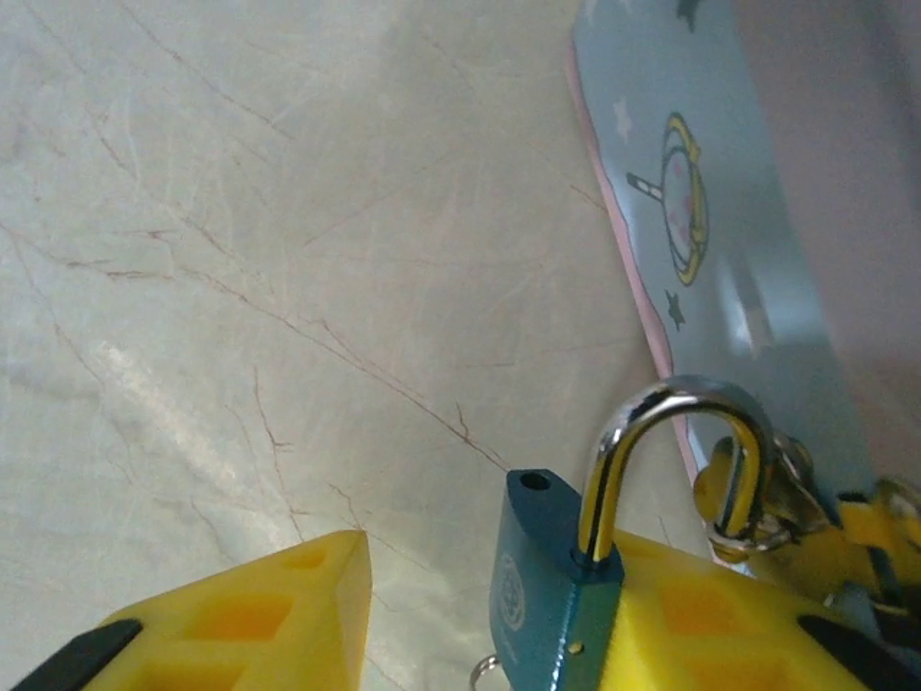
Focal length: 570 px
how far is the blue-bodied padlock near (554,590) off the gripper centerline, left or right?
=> Right 1.1cm
